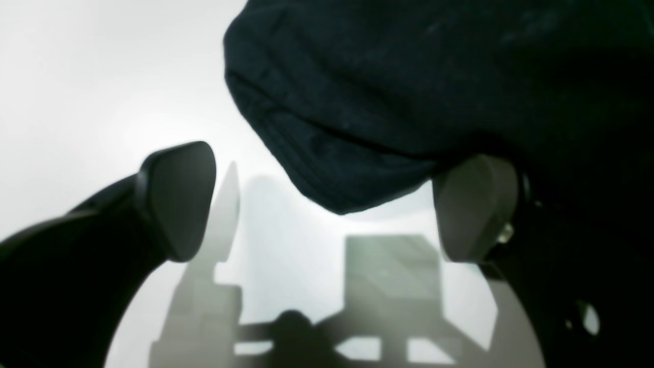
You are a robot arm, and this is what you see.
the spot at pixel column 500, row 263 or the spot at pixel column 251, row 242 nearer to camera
The spot at pixel column 500, row 263
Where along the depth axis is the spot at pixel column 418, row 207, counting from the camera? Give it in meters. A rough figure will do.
0.11 m
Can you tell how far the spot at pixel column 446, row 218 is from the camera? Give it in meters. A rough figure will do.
0.08 m
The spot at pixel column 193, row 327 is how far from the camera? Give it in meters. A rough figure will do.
0.11 m
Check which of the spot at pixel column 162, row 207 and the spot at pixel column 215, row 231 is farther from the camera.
The spot at pixel column 215, row 231
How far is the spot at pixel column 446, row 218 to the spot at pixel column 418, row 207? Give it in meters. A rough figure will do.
0.03 m
